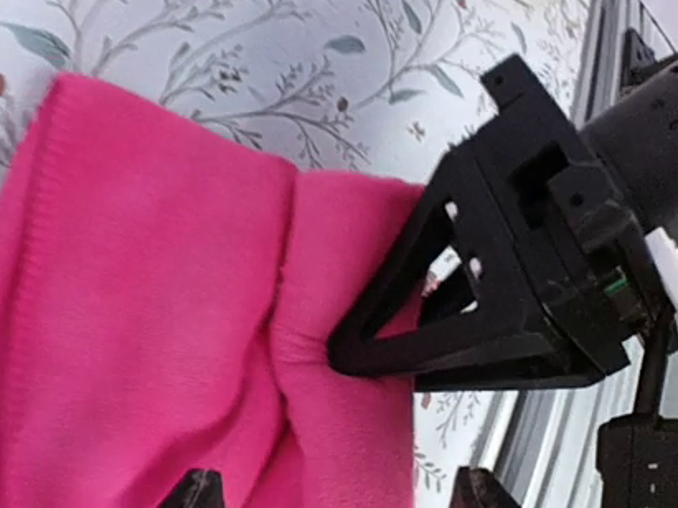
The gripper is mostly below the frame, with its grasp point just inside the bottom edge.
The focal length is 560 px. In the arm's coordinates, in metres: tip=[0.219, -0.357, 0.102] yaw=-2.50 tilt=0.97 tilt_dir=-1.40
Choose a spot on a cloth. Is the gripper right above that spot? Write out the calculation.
Cloth: at (160, 279)
Going straight down, the gripper lands at: (192, 462)
Gap right in the picture ≈ -0.015 m
Gap up in the picture ≈ 0.056 m
Picture right, in the arm's axes = (cos(yaw), sin(yaw)) = (cos(-2.50), sin(-2.50)) = (-0.801, -0.598)
Picture up, in the arm's axes = (-sin(yaw), cos(yaw)) = (0.598, -0.801)
Move = gap right × picture right + gap up × picture up = -0.015 × (-0.801, -0.598) + 0.056 × (0.598, -0.801) = (0.046, -0.036) m
Goal = tip + move = (0.219, -0.357) + (0.046, -0.036) = (0.265, -0.393) m
Distance to move = √(0.046² + (-0.036)²) = 0.058 m
Lined up (within 0.02 m)? 0.058 ≥ 0.02, so no
